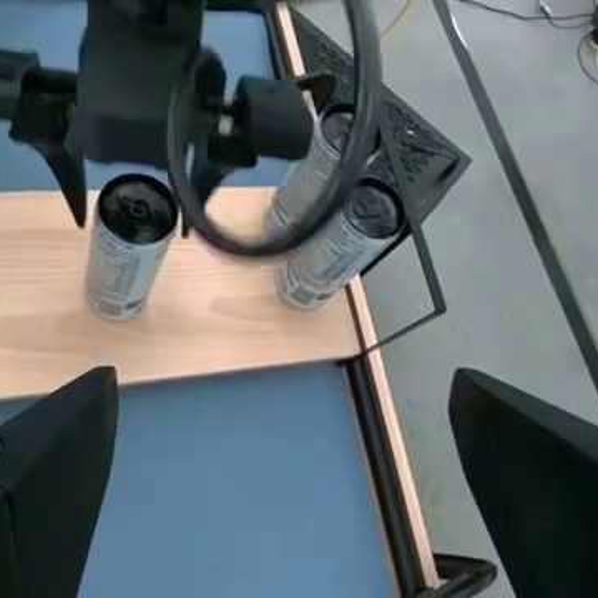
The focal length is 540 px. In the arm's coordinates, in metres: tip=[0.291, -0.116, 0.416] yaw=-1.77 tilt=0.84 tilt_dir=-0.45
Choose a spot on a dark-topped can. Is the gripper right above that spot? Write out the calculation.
Dark-topped can: at (127, 249)
Going straight down, the gripper lands at: (129, 515)
Offset right in the picture ≈ -0.029 m
Offset up in the picture ≈ 0.160 m
Picture right, in the arm's axes = (cos(yaw), sin(yaw)) = (cos(-1.77), sin(-1.77)) = (-0.198, -0.980)
Picture up, in the arm's axes = (-sin(yaw), cos(yaw)) = (0.980, -0.198)
Move = offset right · picture right + offset up · picture up = -0.029 · (-0.198, -0.980) + 0.160 · (0.980, -0.198) = (0.163, -0.003) m
Goal = tip + move = (0.291, -0.116) + (0.163, -0.003) = (0.454, -0.119) m
Distance to move = √(0.163² + (-0.003)²) = 0.163 m
Lined up (within 0.02 m)? 0.163 ≥ 0.02, so no
